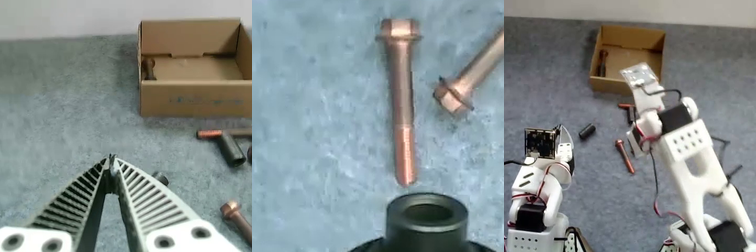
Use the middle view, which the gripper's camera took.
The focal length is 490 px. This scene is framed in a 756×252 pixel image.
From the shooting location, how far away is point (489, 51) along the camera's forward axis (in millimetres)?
215

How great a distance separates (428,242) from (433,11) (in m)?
0.146

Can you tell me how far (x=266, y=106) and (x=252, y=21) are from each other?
38mm

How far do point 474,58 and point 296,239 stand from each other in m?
0.123

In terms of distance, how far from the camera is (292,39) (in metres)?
0.238

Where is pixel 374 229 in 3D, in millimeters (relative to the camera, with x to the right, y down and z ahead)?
(-2, 51, 244)

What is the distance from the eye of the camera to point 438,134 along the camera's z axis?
0.764ft

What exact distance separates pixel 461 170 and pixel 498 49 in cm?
5.9

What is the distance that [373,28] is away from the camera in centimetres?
23.2

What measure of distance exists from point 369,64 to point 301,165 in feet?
0.191

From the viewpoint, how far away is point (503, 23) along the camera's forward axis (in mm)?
222

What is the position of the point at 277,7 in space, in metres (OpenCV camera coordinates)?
(-0.044, -0.053, 0.237)

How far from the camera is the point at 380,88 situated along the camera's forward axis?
23.5 cm

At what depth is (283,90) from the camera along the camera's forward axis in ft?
0.794

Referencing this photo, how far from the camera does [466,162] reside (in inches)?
9.14

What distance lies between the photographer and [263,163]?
248mm

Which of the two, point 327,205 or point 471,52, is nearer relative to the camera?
point 471,52

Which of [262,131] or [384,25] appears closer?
[384,25]

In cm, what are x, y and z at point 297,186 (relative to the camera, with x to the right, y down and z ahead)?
(-3.8, 2.9, 24.7)

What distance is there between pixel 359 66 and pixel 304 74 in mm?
26

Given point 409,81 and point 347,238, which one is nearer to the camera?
point 409,81
